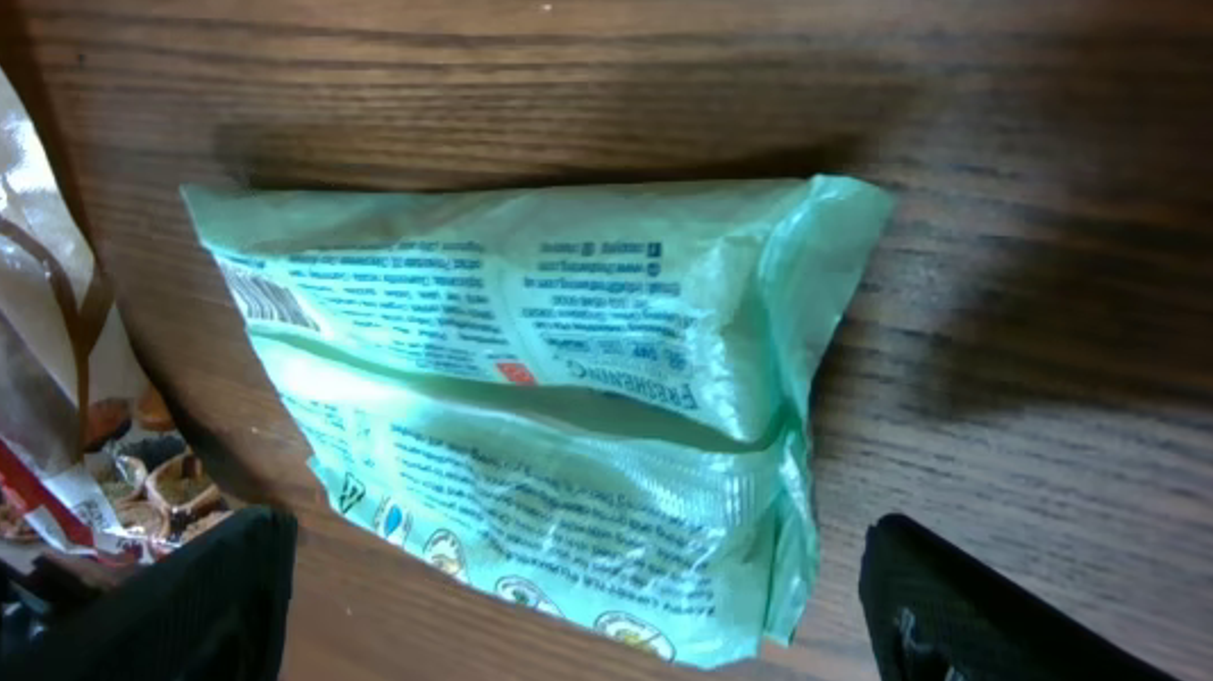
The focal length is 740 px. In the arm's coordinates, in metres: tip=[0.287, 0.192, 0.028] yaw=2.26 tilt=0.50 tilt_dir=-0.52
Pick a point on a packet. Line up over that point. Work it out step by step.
Packet: pixel (539, 350)
Spot straight below the gripper: (612, 495)
Offset right in the picture ~ -0.014 m
Offset up in the picture ~ 0.018 m
Picture right, in the arm's axes = (cos(yaw), sin(yaw)) = (cos(2.26), sin(2.26)) = (-0.636, 0.772)
Picture up, in the arm's axes = (-sin(yaw), cos(yaw)) = (-0.772, -0.636)
Move = offset right * picture right + offset up * picture up = -0.014 * (-0.636, 0.772) + 0.018 * (-0.772, -0.636) = (-0.005, -0.022) m
Goal = tip + move = (0.287, 0.192) + (-0.005, -0.022) = (0.282, 0.170) m
Distance to move = sqrt((-0.005)**2 + (-0.022)**2) = 0.023 m
Already lined up (within 0.02 m)? 0.023 >= 0.02, so no
